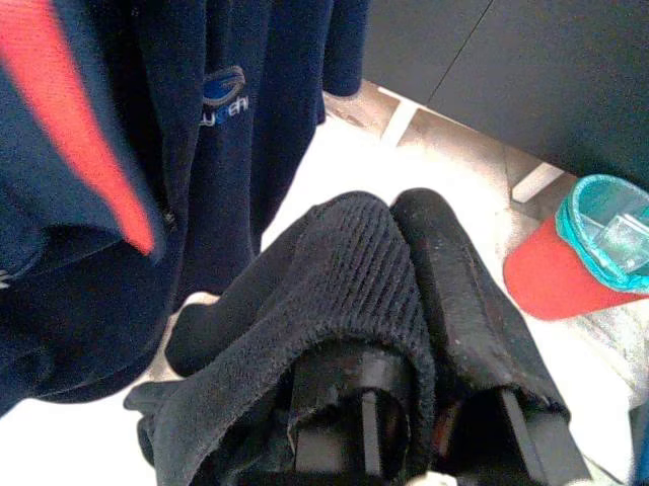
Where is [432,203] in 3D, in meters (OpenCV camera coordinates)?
(0.021, -0.007, 0.081)

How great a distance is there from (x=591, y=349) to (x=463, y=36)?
2.489 ft

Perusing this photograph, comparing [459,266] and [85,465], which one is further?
[85,465]

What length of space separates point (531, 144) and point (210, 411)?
931 millimetres

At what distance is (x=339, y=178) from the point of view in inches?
38.74

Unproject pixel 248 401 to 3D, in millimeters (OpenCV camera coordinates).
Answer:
(-11, 25, 62)

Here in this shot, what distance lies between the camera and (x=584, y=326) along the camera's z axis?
979 millimetres

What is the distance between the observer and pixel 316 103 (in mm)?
303

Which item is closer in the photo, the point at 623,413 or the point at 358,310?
the point at 358,310

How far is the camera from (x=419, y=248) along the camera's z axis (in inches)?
2.72

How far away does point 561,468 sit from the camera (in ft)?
0.203

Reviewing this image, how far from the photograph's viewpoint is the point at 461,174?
3.669 ft

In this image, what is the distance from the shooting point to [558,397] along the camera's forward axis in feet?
0.204

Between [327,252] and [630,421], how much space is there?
3.544ft

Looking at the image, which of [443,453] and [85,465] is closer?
[443,453]

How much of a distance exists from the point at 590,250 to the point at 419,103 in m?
0.429

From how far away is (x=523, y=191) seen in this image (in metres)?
1.030

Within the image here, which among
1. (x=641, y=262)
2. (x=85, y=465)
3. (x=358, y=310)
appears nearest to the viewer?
(x=358, y=310)

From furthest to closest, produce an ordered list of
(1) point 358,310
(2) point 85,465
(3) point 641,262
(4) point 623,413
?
(4) point 623,413, (3) point 641,262, (2) point 85,465, (1) point 358,310

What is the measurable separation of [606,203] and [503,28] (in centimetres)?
41.3

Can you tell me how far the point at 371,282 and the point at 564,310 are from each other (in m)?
0.937

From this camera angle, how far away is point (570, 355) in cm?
92.5

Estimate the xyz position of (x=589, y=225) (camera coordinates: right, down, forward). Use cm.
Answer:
(52.8, -2.7, 81.1)
